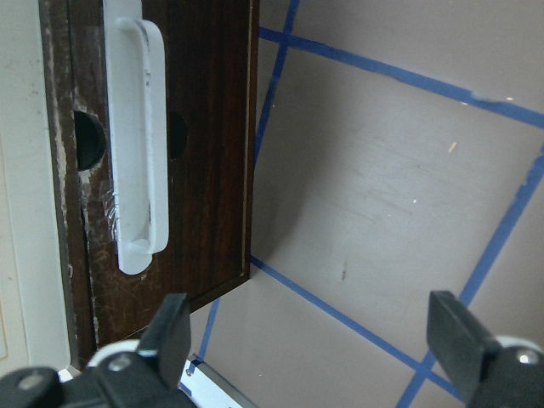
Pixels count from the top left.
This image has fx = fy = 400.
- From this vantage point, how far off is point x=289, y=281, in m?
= 0.427
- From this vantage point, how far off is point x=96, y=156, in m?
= 0.271
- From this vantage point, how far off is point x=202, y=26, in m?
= 0.325
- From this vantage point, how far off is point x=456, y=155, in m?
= 0.311
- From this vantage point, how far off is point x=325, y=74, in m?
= 0.357
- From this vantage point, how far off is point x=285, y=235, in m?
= 0.417
